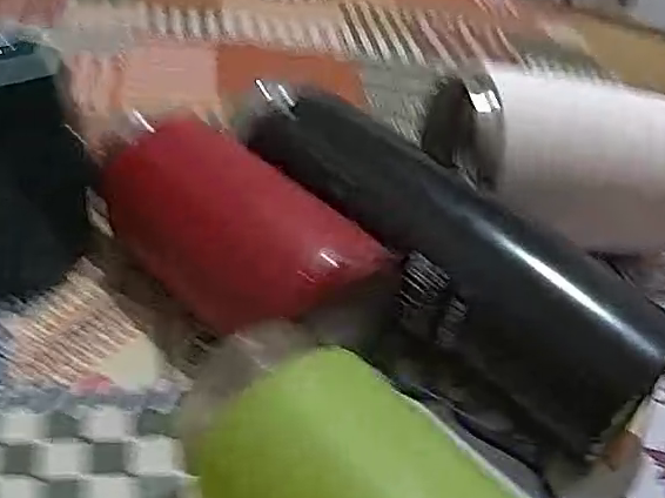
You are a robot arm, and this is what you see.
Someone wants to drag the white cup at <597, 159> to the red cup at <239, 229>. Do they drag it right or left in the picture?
left

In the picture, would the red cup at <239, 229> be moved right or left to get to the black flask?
right

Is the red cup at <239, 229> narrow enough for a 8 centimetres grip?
yes

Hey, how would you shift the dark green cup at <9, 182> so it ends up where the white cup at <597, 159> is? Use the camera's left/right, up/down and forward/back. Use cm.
right: 23.4 centimetres; up: 1.9 centimetres; forward: 4.3 centimetres

